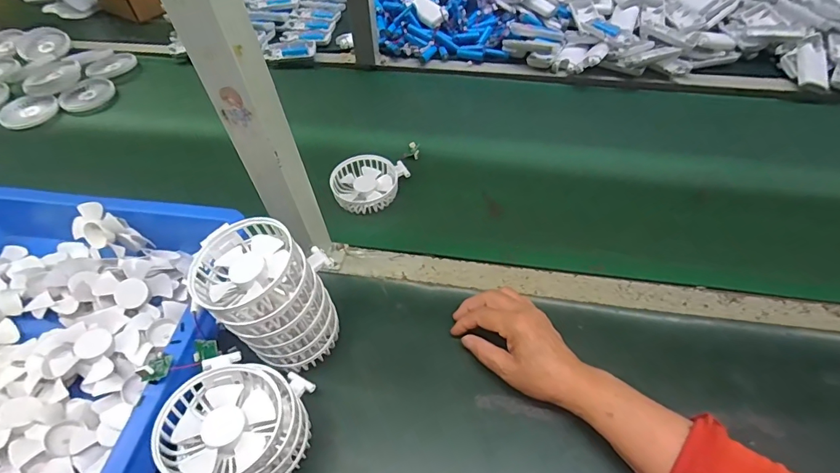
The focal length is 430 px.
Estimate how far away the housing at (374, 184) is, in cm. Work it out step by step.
Edges: (329, 176), (409, 176)
Physical span ≈ 11.0 cm
Apparent span = 409 − 329 = 80 px
Depth = focal length × physical span / apparent span = 430 × 11.0 / 80 = 59.1 cm
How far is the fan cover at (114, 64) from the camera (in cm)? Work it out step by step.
Edges: (86, 76), (136, 57)
Physical span ≈ 9.9 cm
Apparent span = √((136 − 86)² + (76 − 57)²) = 53 px
Depth = focal length × physical span / apparent span = 430 × 9.9 / 53 = 80.3 cm
